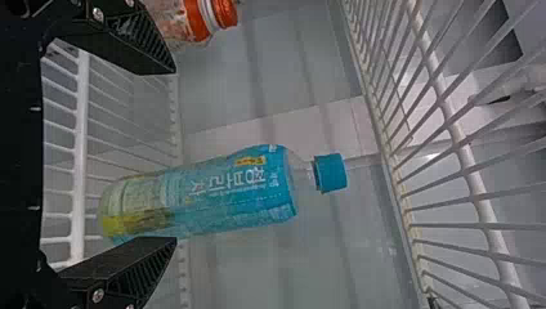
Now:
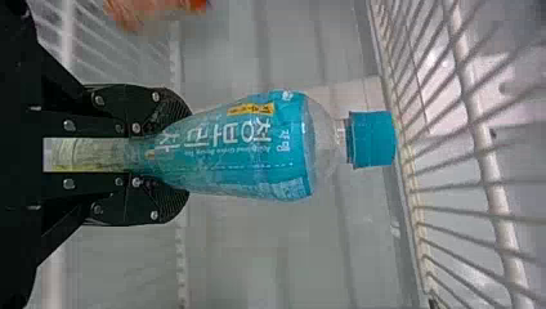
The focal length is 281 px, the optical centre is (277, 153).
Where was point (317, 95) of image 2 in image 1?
[308, 115]
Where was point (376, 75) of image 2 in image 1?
[360, 95]
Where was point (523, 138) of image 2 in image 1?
[492, 144]
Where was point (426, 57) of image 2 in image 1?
[404, 74]
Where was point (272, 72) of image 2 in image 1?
[265, 96]
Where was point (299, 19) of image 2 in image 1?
[287, 49]
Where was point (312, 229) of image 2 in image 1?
[311, 240]
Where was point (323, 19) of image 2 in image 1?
[309, 48]
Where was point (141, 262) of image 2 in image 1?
hidden
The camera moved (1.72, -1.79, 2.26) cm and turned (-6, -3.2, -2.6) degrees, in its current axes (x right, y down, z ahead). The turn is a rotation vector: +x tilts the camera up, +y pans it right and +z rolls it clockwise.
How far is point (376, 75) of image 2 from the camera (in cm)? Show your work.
Same point in image 1: (360, 95)
Lens distortion: small
Without the rotation = (360, 95) rotated by (6, 3.2, 2.6) degrees = (383, 67)
Shift in y = 67 - 75 = -8 px, too small to triangulate
Estimated depth ~ 35.5 cm
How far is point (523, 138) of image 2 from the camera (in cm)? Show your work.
Same point in image 1: (492, 144)
Lens distortion: small
Without the rotation = (492, 144) rotated by (6, 3.2, 2.6) degrees = (521, 124)
Shift in y = 124 - 138 = -14 px
Pixels from centre = 124 - 153 = -29 px
Depth = (focal length * move down - pixels from centre * move ahead) / shift = (281 * (-1.79) - (-29) * 2.26) / (-14) = (-502.99 - (-65.54)) / (-14) = -437.45 / (-14) = 31.2 cm
